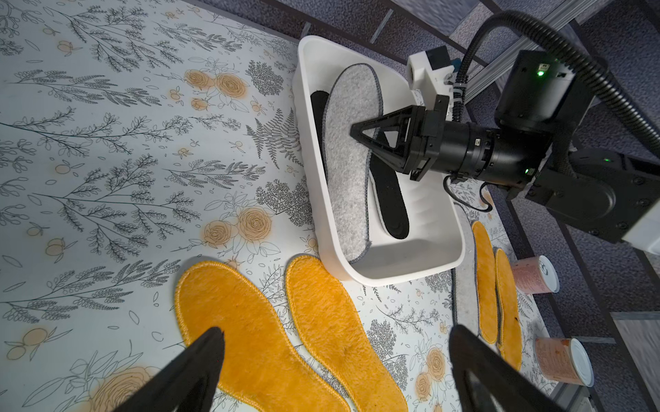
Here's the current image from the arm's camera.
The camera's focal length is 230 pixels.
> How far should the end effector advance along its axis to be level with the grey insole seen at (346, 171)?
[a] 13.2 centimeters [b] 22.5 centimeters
[b] 22.5 centimeters
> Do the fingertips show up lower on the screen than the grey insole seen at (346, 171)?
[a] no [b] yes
[b] yes
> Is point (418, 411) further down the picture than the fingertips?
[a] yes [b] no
[a] yes
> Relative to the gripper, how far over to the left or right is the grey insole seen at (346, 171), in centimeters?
1.8 centimeters to the right.
